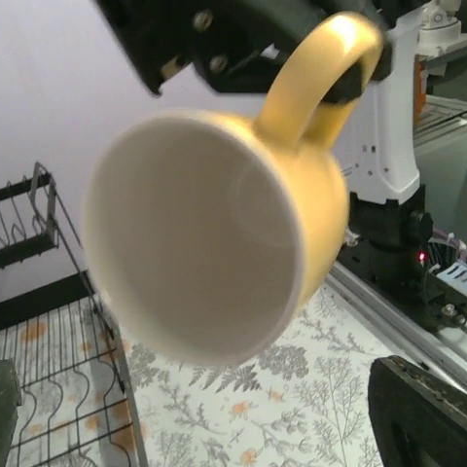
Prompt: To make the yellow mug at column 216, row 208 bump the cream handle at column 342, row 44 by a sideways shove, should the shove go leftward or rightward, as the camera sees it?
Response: rightward

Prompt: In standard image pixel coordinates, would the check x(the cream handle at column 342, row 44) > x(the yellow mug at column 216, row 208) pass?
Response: yes

